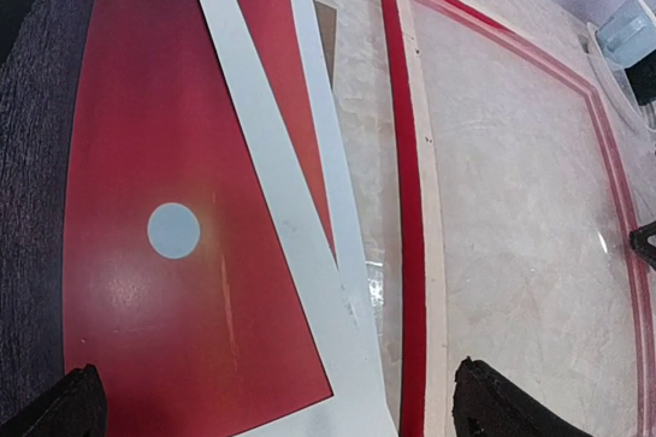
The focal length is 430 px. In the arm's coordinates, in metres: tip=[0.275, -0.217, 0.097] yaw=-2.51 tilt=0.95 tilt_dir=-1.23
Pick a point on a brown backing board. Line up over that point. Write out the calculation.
Brown backing board: pixel (326, 27)
Spot straight below the gripper: (204, 383)
Offset right in the picture ~ 0.076 m
Offset up in the picture ~ 0.224 m
Picture right, in the arm's axes = (cos(yaw), sin(yaw)) = (cos(-2.51), sin(-2.51)) = (-0.807, -0.590)
Picture up, in the arm's axes = (-sin(yaw), cos(yaw)) = (0.590, -0.807)
Move = offset right * picture right + offset up * picture up = 0.076 * (-0.807, -0.590) + 0.224 * (0.590, -0.807) = (0.071, -0.226) m
Goal = tip + move = (0.275, -0.217) + (0.071, -0.226) = (0.346, -0.443) m
Distance to move = sqrt(0.071**2 + (-0.226)**2) = 0.237 m
Lined up before moving (within 0.02 m)? 0.237 >= 0.02, so no
